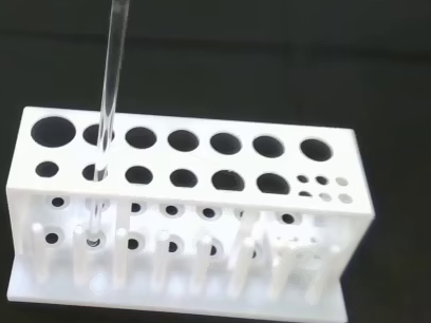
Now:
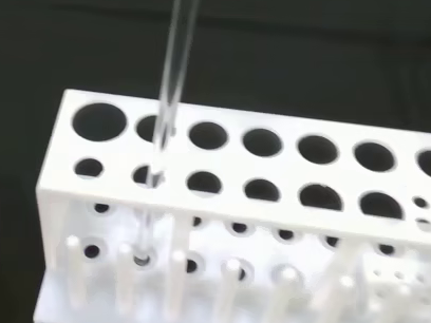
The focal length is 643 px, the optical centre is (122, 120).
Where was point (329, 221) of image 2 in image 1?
[234, 198]
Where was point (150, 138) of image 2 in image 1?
[95, 143]
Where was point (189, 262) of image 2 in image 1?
[131, 240]
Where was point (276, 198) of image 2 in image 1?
[194, 183]
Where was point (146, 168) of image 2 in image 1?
[92, 166]
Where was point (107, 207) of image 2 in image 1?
[62, 201]
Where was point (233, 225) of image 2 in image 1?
[166, 209]
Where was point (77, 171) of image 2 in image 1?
[38, 172]
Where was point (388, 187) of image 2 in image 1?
[278, 169]
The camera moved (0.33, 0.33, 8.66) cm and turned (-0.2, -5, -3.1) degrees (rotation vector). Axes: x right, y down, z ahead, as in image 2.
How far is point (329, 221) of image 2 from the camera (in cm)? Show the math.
Match in image 1: (234, 198)
Lens distortion: small
Without the rotation = (234, 198) rotated by (0.2, 5, 3.1) degrees = (288, 205)
Disparity in x = 288 - 329 = -41 px
Pixels from centre = 288 - 122 = 166 px
Depth = (focal length * move right - pixels from centre * move ahead) / disparity = (643 * 0.33 - 166 * 8.66) / (-41) = (212.19 - 1437.56) / (-41) = -1225.37 / (-41) = 29.9 cm
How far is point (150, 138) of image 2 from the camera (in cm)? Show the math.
Match in image 1: (95, 143)
Lens distortion: small
Without the rotation = (95, 143) rotated by (0.2, 5, 3.1) degrees = (150, 141)
Disparity in y = 141 - 138 = 3 px, too small to triangulate
Depth by eye ~ 35.6 cm
